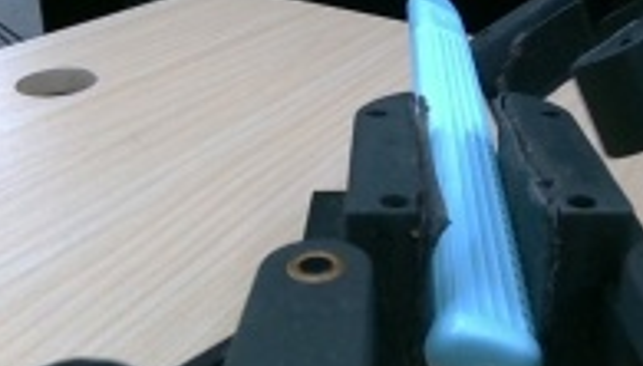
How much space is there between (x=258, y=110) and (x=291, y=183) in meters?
0.088

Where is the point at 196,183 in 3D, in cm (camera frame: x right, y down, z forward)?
(-6.2, -0.1, 37.4)

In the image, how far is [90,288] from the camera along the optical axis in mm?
303

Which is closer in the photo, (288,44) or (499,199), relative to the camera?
(499,199)

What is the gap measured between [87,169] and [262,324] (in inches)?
13.52

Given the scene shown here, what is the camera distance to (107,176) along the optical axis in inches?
14.92

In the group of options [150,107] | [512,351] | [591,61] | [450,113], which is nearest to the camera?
[512,351]

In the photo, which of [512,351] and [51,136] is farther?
[51,136]

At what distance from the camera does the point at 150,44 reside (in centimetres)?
55.1

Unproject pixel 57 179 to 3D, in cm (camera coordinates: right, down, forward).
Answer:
(-13.1, -0.3, 37.7)

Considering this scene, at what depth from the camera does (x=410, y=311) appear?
7.5 cm

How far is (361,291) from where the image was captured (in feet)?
0.215

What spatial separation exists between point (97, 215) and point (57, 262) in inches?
1.36

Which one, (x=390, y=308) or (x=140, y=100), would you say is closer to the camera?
(x=390, y=308)

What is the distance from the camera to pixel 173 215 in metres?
0.347

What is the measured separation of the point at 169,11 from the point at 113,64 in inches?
4.99

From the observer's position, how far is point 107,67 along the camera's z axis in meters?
0.510

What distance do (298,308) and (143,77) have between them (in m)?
0.454

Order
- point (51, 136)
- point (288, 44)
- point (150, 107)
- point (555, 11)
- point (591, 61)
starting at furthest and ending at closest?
1. point (288, 44)
2. point (150, 107)
3. point (51, 136)
4. point (555, 11)
5. point (591, 61)

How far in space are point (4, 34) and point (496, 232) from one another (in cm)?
192.2

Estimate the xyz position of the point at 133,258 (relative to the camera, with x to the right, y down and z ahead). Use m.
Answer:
(-0.078, 0.031, 0.319)

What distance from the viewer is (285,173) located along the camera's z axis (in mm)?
382

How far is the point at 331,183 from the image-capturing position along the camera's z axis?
0.372 m
